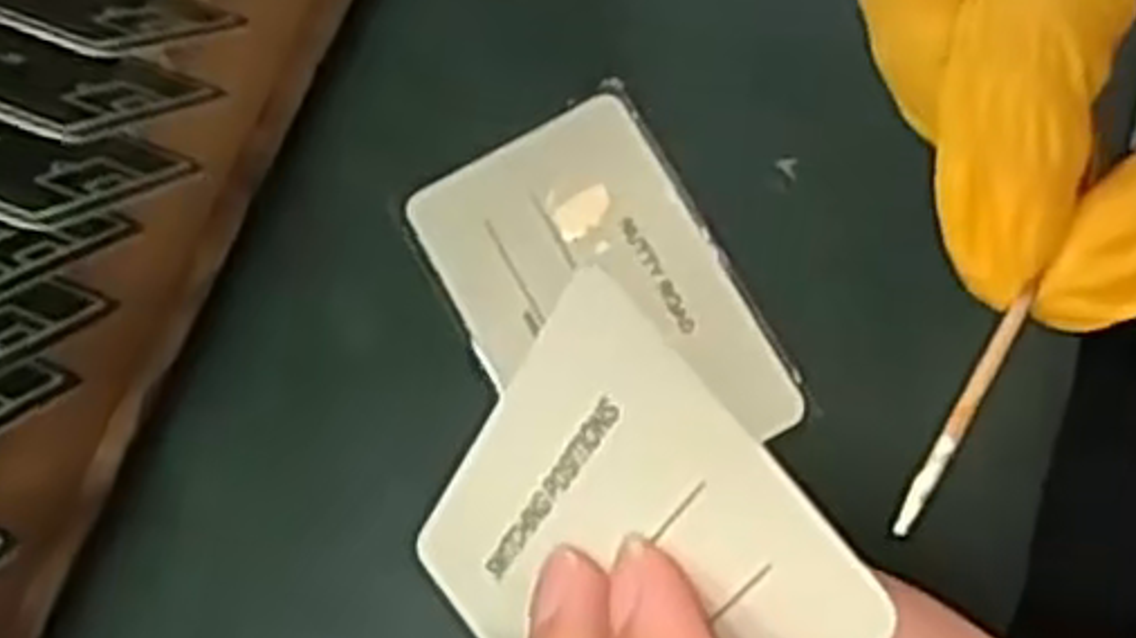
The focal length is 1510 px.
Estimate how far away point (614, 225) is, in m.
0.322
